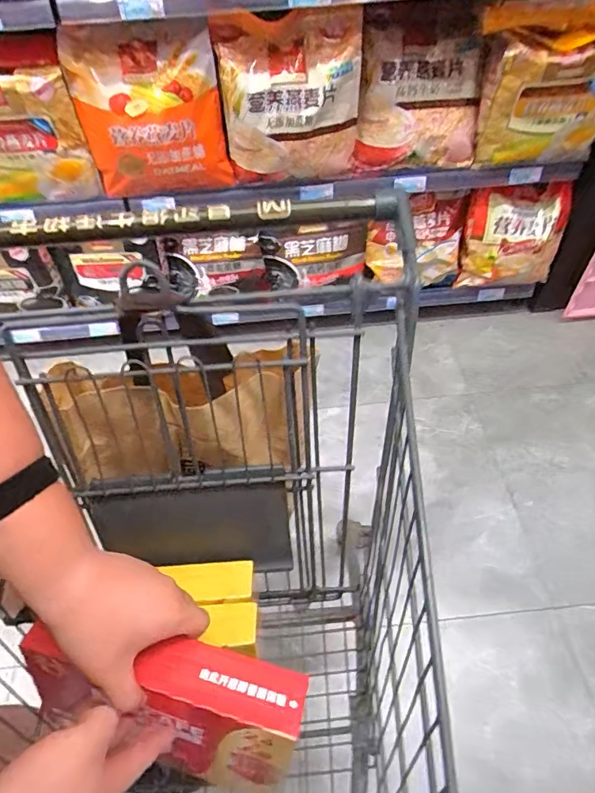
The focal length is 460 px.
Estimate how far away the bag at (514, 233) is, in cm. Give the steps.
Edge pixels: (462, 233), (564, 232)
Actual span ≈ 28.6 cm
Span in pixels = √((564 − 462)² + (233 − 232)²) = 102 px
Depth = focal length × actual span / span in pixels = 460 × 28.6 / 102 = 129.0 cm
